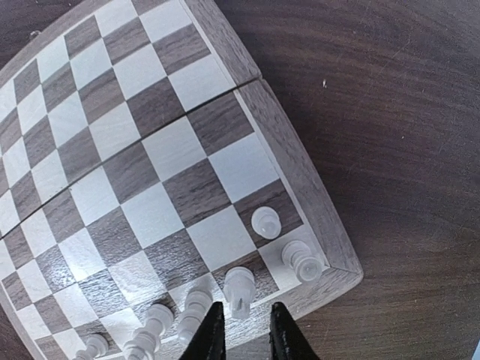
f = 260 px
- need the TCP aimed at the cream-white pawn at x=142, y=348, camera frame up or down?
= down
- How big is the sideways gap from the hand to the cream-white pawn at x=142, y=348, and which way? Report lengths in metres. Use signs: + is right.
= -0.049
